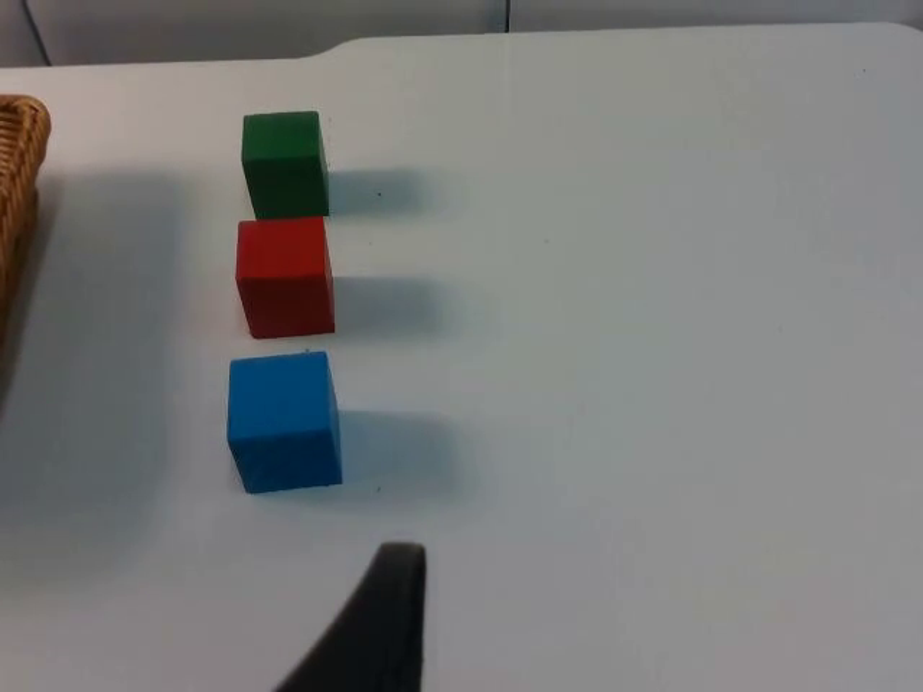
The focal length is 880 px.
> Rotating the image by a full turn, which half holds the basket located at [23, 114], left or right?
left
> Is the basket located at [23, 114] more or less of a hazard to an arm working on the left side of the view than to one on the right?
more
